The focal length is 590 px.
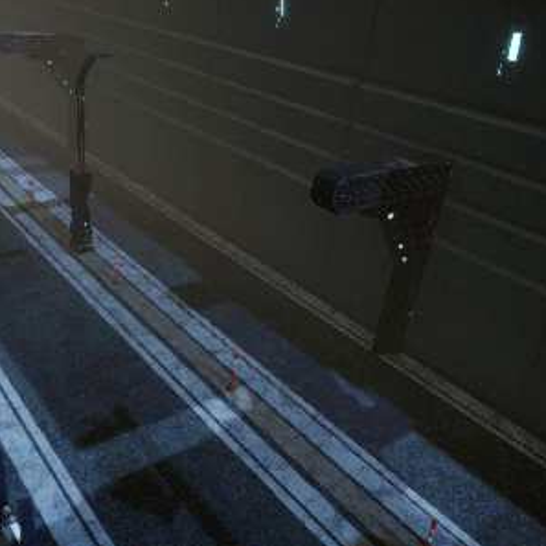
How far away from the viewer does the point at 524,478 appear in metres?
11.6

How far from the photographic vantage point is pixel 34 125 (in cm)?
2907

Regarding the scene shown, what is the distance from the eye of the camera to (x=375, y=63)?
14038 millimetres

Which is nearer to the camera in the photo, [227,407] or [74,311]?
[227,407]

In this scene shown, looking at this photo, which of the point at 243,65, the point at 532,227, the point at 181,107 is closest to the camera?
the point at 532,227

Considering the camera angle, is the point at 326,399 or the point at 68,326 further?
the point at 68,326

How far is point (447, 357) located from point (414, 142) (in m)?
5.07

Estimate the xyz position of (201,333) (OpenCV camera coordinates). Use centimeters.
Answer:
(-180, 150, 1443)

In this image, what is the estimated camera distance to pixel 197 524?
31.0 feet

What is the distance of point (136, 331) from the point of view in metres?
14.1

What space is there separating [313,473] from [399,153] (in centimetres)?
739

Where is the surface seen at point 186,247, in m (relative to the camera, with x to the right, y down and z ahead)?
(-2.82, -0.82, 18.75)

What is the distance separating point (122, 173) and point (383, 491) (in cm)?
1787

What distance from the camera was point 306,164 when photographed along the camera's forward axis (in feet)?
52.8

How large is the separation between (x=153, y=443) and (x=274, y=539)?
2900mm

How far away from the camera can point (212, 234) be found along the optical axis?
19.9 metres

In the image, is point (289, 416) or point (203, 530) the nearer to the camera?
point (203, 530)

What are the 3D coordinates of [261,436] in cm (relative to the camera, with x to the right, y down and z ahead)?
(-25, 322, 1156)

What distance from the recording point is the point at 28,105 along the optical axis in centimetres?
3121

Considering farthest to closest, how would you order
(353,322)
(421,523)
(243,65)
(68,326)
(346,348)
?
1. (243,65)
2. (353,322)
3. (346,348)
4. (68,326)
5. (421,523)

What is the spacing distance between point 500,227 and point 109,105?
17237mm

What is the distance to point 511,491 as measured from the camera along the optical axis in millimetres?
11235

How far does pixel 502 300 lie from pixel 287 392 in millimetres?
4906
